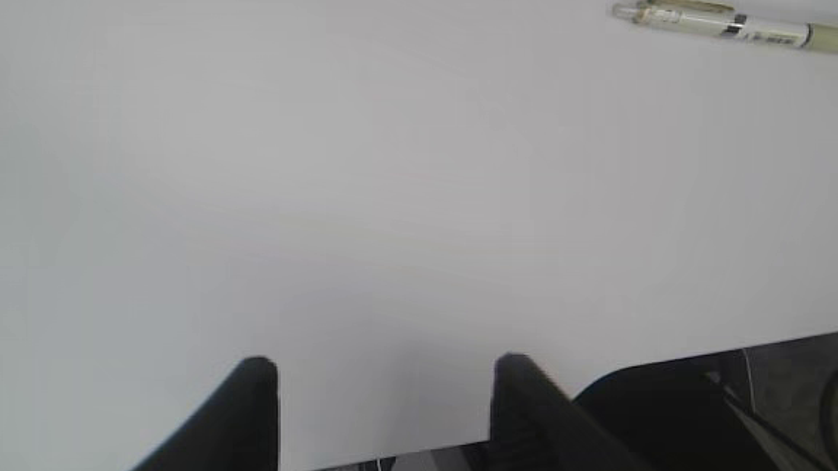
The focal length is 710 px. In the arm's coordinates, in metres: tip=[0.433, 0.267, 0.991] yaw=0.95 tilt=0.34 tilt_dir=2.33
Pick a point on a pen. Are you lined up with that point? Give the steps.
Pen: at (690, 16)
Spot straight below the gripper: (348, 270)
Offset right in the picture ≈ 0.162 m
Offset up in the picture ≈ 0.123 m
Picture right, in the arm's axes = (cos(yaw), sin(yaw)) = (cos(0.95), sin(0.95)) = (0.582, 0.813)
Picture up, in the arm's axes = (-sin(yaw), cos(yaw)) = (-0.813, 0.582)
Move = offset right × picture right + offset up × picture up = 0.162 × (0.582, 0.813) + 0.123 × (-0.813, 0.582) = (-0.006, 0.203) m
Goal = tip + move = (0.433, 0.267) + (-0.006, 0.203) = (0.427, 0.470) m
Distance to move = √((-0.006)² + 0.203²) = 0.203 m
Lined up (within 0.02 m)? 0.203 ≥ 0.02, so no
